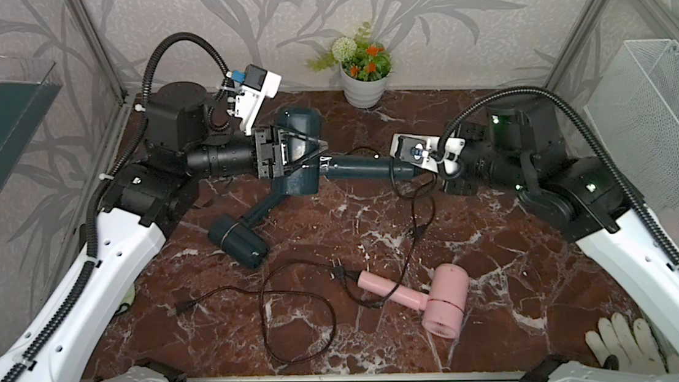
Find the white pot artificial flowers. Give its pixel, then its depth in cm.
(365, 66), 107.7 cm
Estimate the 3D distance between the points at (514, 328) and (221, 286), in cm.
56.4
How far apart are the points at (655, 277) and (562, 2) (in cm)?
83.2
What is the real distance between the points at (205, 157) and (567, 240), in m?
0.419
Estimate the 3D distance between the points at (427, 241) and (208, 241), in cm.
45.9
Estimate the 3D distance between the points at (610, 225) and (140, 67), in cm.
110.6
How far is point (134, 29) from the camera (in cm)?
111.8
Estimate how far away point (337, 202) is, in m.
1.015
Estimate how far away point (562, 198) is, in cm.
45.7
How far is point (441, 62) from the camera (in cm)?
121.6
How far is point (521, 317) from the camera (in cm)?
85.3
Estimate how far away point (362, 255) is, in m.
0.931
